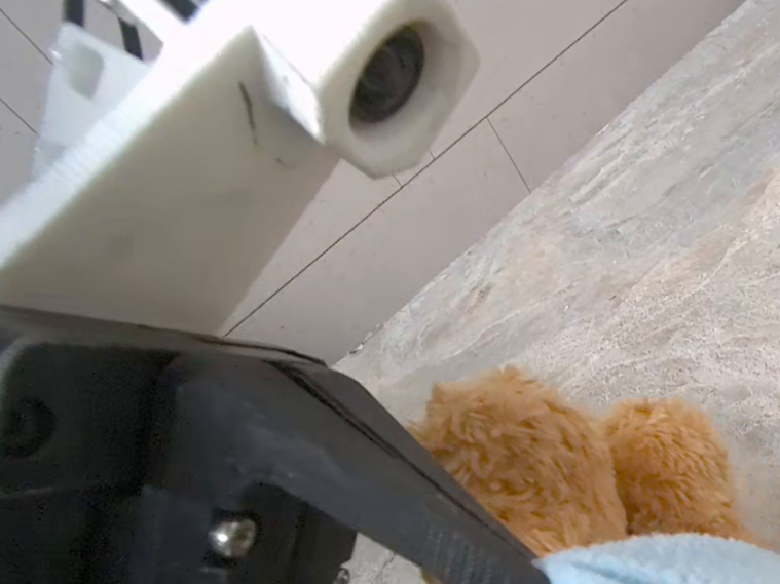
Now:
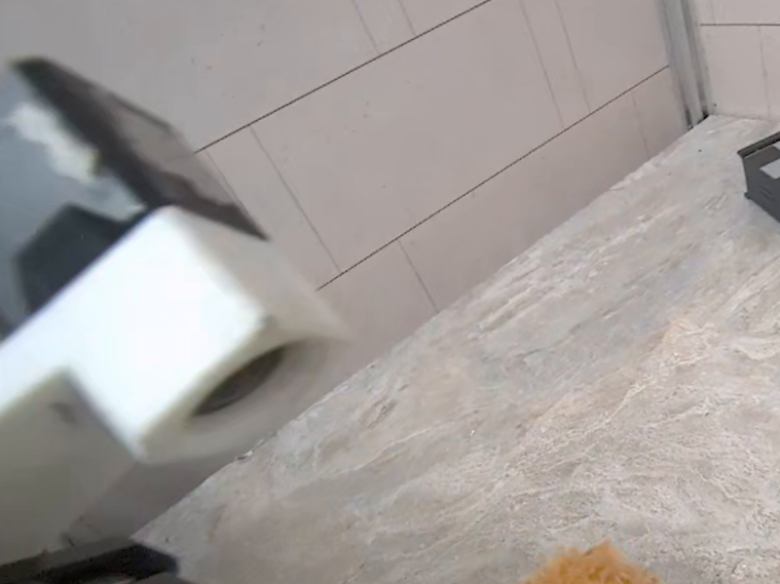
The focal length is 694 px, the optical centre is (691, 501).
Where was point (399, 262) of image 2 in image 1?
[491, 143]
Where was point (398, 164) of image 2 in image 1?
[481, 32]
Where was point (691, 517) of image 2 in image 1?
out of view
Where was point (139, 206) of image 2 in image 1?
moved
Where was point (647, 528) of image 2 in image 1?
[750, 391]
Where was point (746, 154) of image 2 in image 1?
out of view
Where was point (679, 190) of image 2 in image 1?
out of view
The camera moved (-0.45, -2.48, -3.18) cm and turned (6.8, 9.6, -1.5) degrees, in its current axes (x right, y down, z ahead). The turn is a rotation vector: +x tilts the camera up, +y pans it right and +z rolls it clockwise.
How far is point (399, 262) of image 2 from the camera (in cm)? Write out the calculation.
Match in image 1: (491, 143)
Lens distortion: small, but non-square pixels can throw off triangulation
Depth ≈ 65.4 cm
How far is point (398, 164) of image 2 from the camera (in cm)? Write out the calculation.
Match in image 1: (481, 32)
Lens distortion: small, but non-square pixels can throw off triangulation
Depth ≈ 62.4 cm
